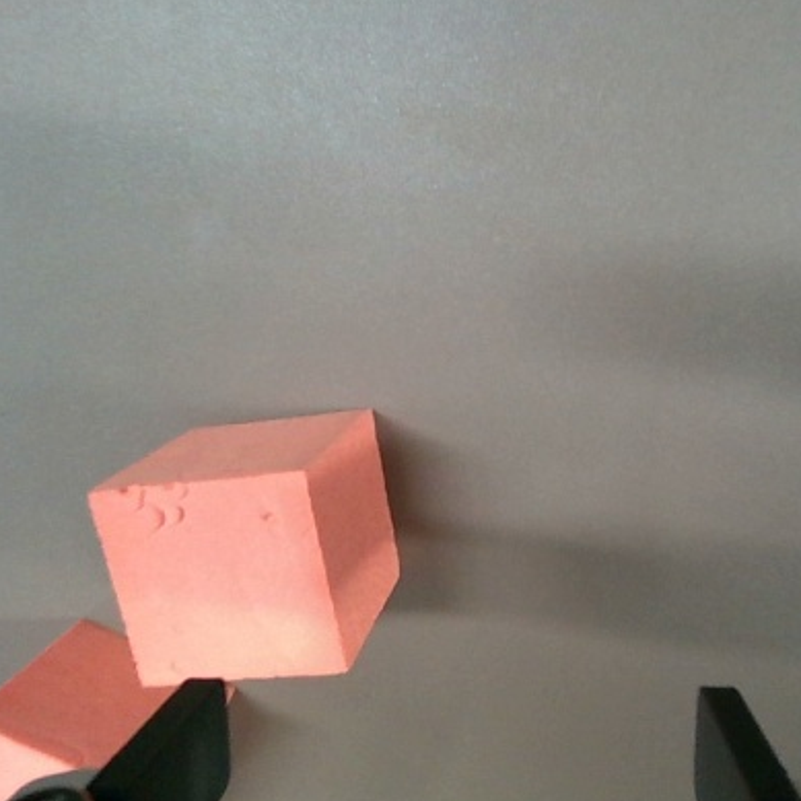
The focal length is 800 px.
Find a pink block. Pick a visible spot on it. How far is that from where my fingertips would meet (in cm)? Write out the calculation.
Where the fingertips would meet: pixel (462, 726), depth ≈ 16.4 cm
Pink block: pixel (248, 544), depth ≈ 20.7 cm
Ahead = object depth - fingertip depth = 20.7 - 16.4 = 4.3 cm
Right of the fingertips ≈ -5.9 cm
Down from the fingertips ≈ -3.1 cm
Total distance = √(ahead² + right² + down²) = √(4.3² + (-5.9)² + (-3.1)²) = 7.9 cm
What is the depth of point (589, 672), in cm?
27.5
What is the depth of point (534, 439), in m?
0.253
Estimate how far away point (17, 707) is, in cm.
24.8
